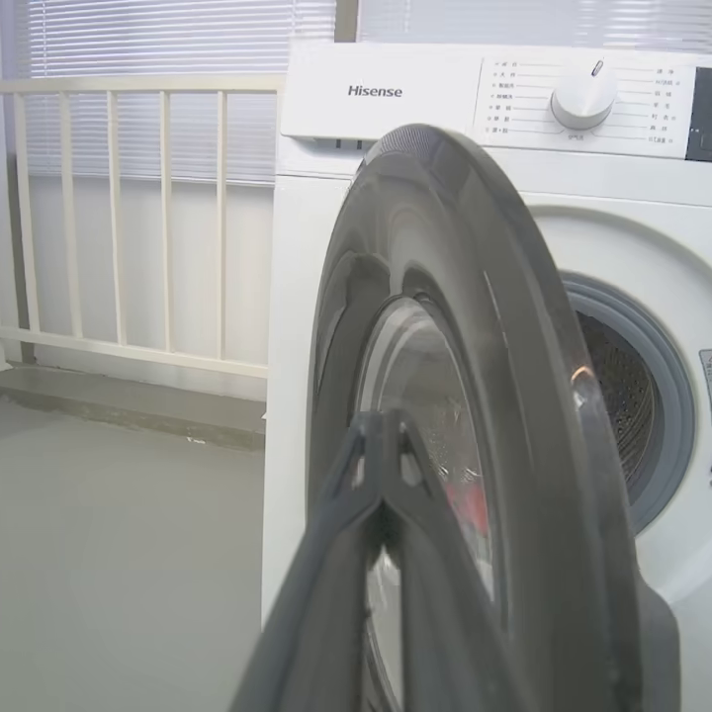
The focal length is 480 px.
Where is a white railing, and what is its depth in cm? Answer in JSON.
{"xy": [221, 85], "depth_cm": 130.4}
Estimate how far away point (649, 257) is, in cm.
46.0
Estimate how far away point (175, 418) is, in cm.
150.9
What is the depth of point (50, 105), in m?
1.446
